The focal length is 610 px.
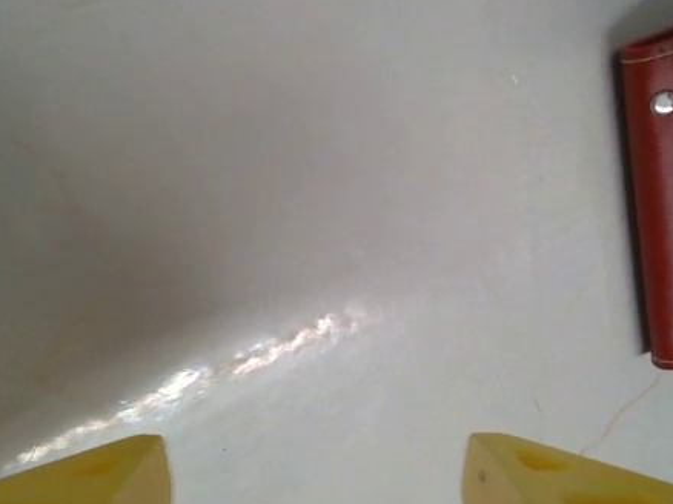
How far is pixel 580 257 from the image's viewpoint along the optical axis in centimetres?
18.2

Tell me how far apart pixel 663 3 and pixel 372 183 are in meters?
0.118

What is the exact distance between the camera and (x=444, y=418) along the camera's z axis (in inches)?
6.37

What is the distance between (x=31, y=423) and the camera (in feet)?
0.340

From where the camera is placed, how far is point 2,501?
0.069 meters

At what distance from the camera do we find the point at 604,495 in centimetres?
7.2

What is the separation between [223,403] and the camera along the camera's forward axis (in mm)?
124

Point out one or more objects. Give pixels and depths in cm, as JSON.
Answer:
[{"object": "table", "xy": [260, 355], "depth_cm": 12.7}]

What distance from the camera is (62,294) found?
10.3 cm

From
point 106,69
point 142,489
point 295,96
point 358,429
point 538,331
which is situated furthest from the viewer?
point 538,331

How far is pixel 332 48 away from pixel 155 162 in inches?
1.74

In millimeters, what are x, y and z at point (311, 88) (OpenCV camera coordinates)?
(-5, -33, 123)

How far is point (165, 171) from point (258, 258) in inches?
1.04

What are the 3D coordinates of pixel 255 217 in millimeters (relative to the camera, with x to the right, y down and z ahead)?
(-16, -7, 121)

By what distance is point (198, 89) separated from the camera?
0.110m

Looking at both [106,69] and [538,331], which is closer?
[106,69]

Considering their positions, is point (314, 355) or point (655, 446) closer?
point (314, 355)

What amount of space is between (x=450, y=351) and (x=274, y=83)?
0.083m
